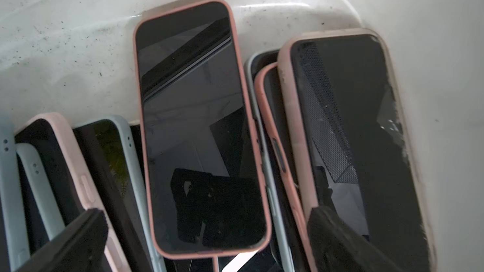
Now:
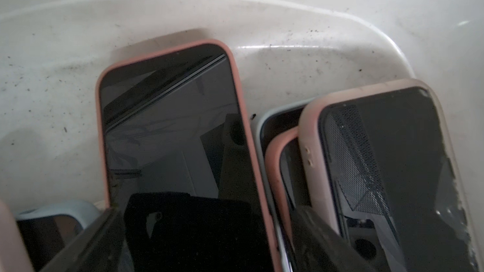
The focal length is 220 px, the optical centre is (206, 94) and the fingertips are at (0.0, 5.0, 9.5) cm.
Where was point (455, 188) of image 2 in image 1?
[395, 107]
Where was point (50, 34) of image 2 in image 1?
[91, 2]
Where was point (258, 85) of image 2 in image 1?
[241, 38]
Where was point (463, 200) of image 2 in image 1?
[400, 116]
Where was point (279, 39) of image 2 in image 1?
[256, 1]
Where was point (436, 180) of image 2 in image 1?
[380, 101]
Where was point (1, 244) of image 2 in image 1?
[66, 139]
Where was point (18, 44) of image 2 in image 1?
[69, 11]
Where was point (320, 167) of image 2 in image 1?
[291, 81]
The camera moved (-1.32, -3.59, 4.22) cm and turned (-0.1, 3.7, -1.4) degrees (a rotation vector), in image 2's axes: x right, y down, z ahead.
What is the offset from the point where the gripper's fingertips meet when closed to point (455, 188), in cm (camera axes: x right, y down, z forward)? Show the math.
Match in image 1: (395, 107)
Lens distortion: small
Without the rotation = (395, 107) rotated by (0.1, -3.7, 1.4) degrees = (371, 110)
Shift in x = 371 − 455 = -84 px
Pixels from centre = 371 − 206 = 165 px
Depth = (focal length × move right − pixels from centre × move ahead) / shift = (220 × (-1.32) − 165 × 4.22) / (-84) = (-290.4 − 696.3) / (-84) = -986.7 / (-84) = 11.7 cm
Right of the camera ≈ 13.3 cm
Down from the camera ≈ 4.7 cm
From the fingertips = (right, down, depth) − fingertips = (13.3, 4.7, 11.7) − (0.0, 5.0, 9.5) = (13.3, -0.3, 2.2) cm
Is that point where the fingertips would close? no
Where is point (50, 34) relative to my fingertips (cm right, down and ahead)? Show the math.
Match in image 1: (91, 2)
Lens distortion: small, but non-square pixels can throw off triangulation
Depth by eye ≈ 10.7 cm
Right of the camera = (x − centre x) × depth / focal length = (50 − 206) × 10.7 / 220 = -7.6 cm
Down from the camera = (y − centre y) × depth / focal length = (34 − 94) × 10.7 / 220 = -2.9 cm
From the fingertips = (right, down, depth) − fingertips = (-7.6, -2.9, 10.7) − (0.0, 5.0, 9.5) = (-7.6, -7.9, 1.2) cm
Is that point where the fingertips would close? no
